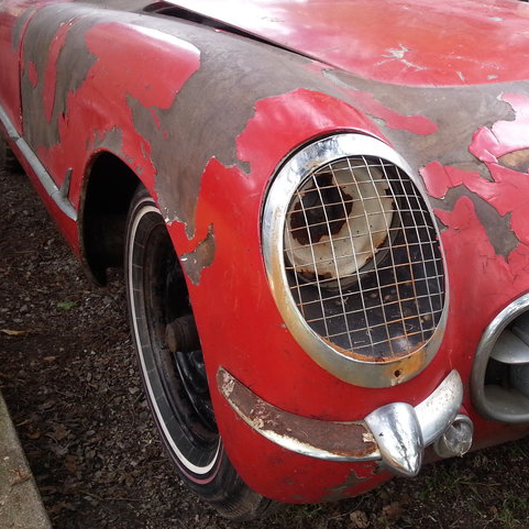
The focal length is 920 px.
Q: Before I go further, how long is the black tire @ <165, 371>?
A: Approx. 0.54 metres
